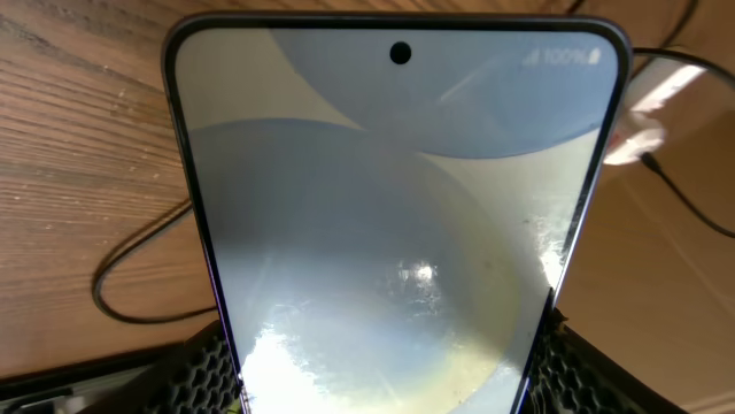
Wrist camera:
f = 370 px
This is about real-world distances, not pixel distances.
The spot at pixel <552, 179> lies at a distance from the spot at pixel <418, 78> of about 3.2 centimetres.
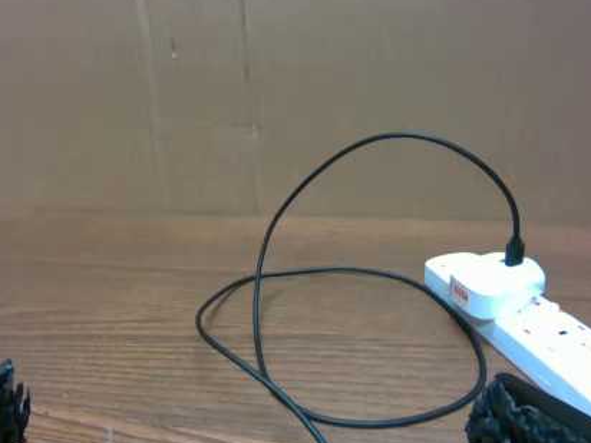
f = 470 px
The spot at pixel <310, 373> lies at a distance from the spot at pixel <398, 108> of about 35.7 centimetres.
